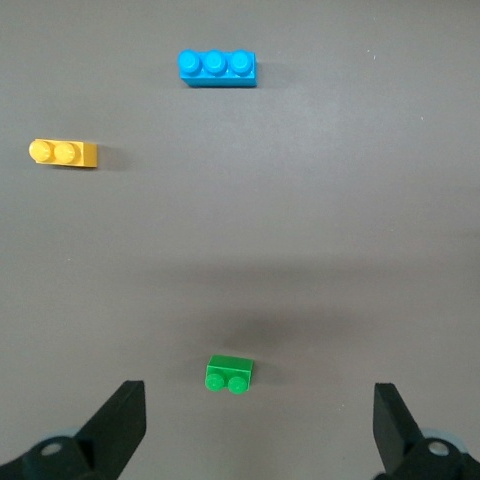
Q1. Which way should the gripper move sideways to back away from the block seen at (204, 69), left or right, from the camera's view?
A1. right

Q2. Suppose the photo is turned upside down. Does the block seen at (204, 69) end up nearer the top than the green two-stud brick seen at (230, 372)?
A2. no

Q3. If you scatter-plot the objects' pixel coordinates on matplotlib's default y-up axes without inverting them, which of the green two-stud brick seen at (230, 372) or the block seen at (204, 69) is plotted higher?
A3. the green two-stud brick

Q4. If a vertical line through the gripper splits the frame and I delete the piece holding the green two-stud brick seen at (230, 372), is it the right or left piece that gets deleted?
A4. left

